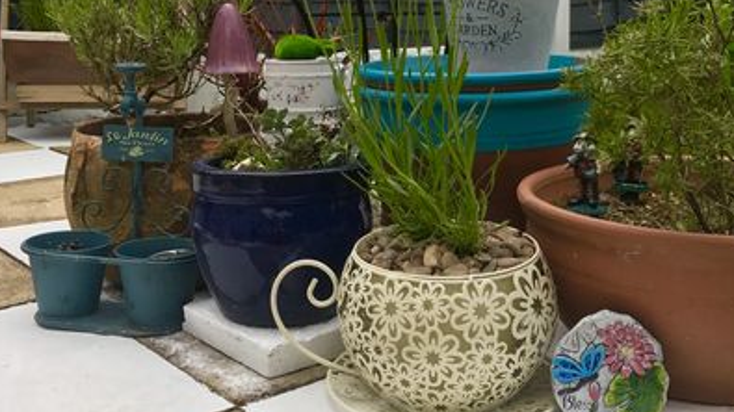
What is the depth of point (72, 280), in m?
1.867
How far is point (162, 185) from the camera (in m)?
2.016
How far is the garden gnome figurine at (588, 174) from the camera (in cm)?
166.9
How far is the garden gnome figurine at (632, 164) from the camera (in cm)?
177.2
